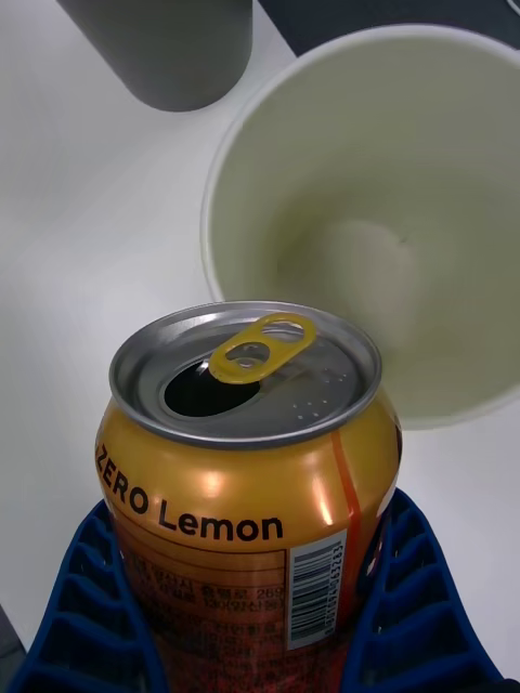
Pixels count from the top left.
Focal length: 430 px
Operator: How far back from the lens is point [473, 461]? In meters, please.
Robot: 0.428 m
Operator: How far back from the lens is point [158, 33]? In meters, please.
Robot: 0.347 m
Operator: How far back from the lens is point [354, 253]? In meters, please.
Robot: 0.418 m
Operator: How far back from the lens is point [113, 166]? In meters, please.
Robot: 0.480 m
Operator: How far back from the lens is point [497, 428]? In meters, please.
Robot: 0.431 m
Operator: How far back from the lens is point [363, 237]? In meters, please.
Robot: 0.415 m
